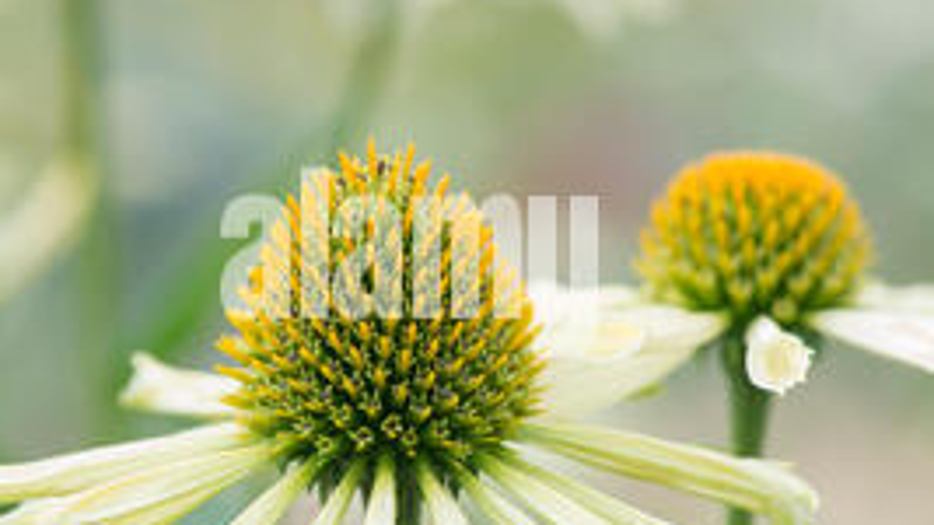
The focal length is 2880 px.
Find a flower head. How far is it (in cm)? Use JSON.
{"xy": [383, 442], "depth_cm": 29.8}
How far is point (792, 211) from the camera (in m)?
0.335
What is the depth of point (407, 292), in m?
0.304
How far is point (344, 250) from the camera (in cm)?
30.2
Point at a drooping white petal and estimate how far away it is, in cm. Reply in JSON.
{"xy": [78, 467], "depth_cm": 29.8}
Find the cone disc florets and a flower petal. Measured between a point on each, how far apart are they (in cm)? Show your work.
Cone disc florets: at (383, 323), depth ≈ 30.1 cm
Flower petal: at (99, 519), depth ≈ 29.3 cm
Offset across the image ≈ 3.5 cm
Depth offset = 30.1 - 29.3 = 0.8 cm
Distance = sqrt(offset across the image^2 + depth offset^2) = sqrt(3.5^2 + 0.8^2) = 3.6 cm
